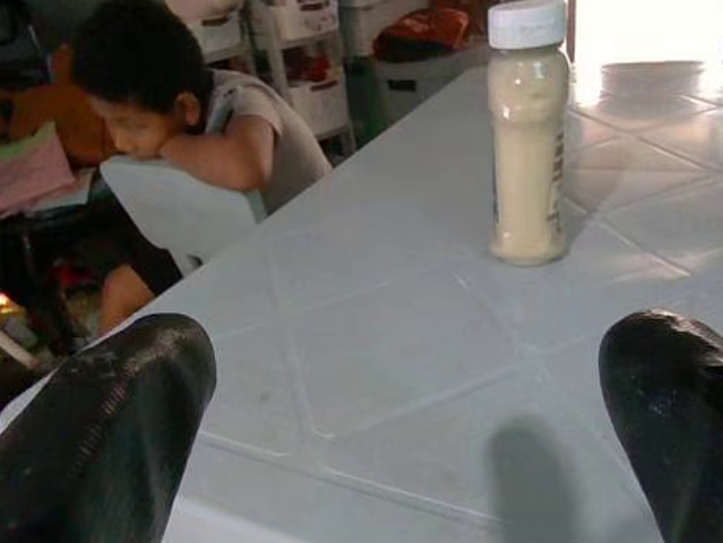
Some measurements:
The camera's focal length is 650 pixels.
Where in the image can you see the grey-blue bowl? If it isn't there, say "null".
null

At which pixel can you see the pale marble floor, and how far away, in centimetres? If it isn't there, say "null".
null

